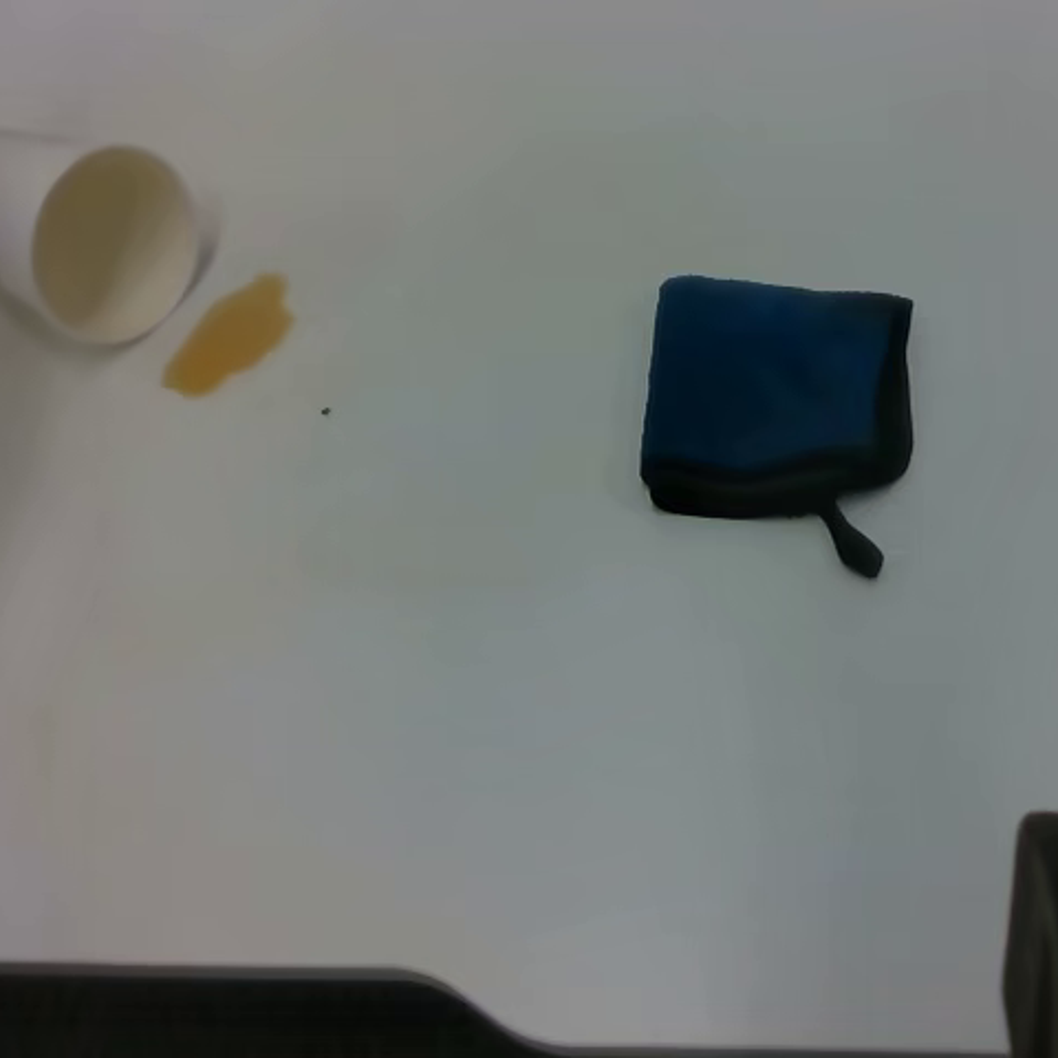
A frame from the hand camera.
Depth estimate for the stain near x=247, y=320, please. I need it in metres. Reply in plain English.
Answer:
From where the picture was taken, the stain near x=247, y=320 is about 0.633 m away.
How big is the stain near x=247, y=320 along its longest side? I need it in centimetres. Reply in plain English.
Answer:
Tip to tip, the stain near x=247, y=320 measures about 6.3 cm.
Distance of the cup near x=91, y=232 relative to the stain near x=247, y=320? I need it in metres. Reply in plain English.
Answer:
Measured point to point, the stain near x=247, y=320 and the cup near x=91, y=232 are 0.076 m apart.
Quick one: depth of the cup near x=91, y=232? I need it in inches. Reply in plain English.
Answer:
The cup near x=91, y=232 sits 24.1 in from the camera.
